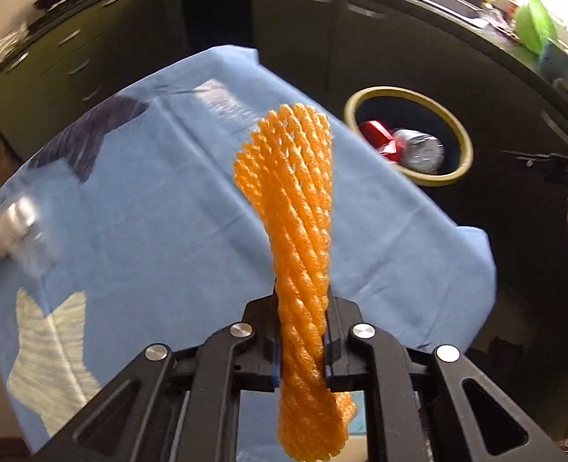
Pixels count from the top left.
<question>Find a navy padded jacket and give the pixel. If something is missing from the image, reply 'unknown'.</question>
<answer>unknown</answer>
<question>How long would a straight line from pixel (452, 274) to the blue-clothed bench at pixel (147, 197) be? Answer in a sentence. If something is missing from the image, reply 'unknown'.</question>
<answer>The straight-line distance between pixel (452, 274) and the blue-clothed bench at pixel (147, 197) is 33.9 centimetres.</answer>
